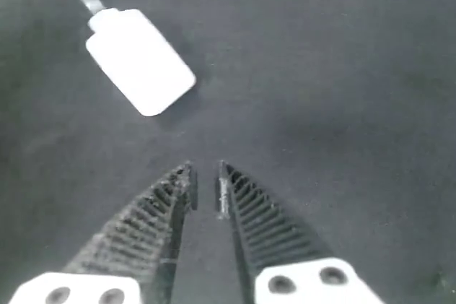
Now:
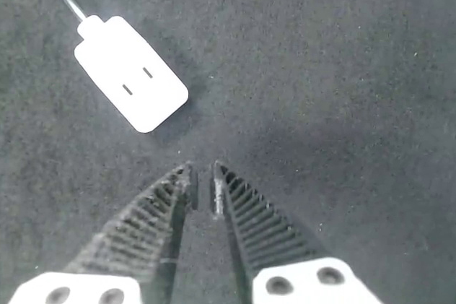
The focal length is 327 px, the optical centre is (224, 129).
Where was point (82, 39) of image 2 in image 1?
[93, 32]
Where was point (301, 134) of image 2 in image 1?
[304, 120]
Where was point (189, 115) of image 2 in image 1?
[196, 102]
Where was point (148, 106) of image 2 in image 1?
[157, 91]
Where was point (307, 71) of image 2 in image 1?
[309, 59]
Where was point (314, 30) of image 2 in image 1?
[316, 20]
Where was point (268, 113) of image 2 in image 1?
[272, 99]
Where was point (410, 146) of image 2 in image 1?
[409, 132]
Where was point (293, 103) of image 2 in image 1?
[295, 90]
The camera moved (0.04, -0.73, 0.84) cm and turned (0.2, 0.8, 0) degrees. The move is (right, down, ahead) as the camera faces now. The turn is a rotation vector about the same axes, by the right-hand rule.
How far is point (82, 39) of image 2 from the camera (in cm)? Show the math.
Same point in image 1: (93, 32)
Lens distortion: small
Without the rotation = (93, 32) rotated by (-0.2, -0.8, 0) degrees = (88, 33)
Disparity in x = 88 - 82 = 6 px, too small to triangulate
Depth ≈ 16.6 cm
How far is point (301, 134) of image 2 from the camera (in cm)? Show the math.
Same point in image 1: (304, 120)
Lens distortion: small
Without the rotation = (304, 120) rotated by (-0.2, -0.8, 0) degrees = (299, 121)
Disparity in y = 121 - 134 = -13 px
Pixels from centre = 121 - 129 = -8 px
Depth = (focal length × move down - pixels from centre × move ahead) / disparity = (327 × (-0.73) - (-8) × 0.84) / (-13) = (-238.71 - (-6.72)) / (-13) = -231.99 / (-13) = 17.8 cm
